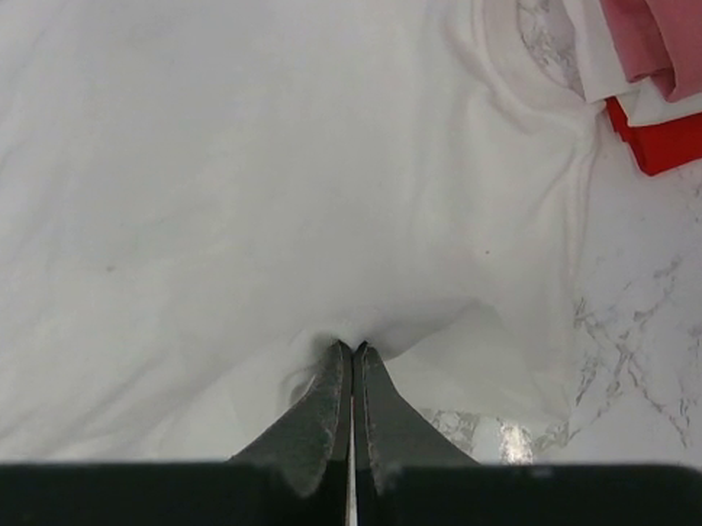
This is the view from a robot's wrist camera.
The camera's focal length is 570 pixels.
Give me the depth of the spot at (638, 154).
29.2 centimeters.

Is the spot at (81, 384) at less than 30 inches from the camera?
Yes.

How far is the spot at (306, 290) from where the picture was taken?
31.2 centimeters.

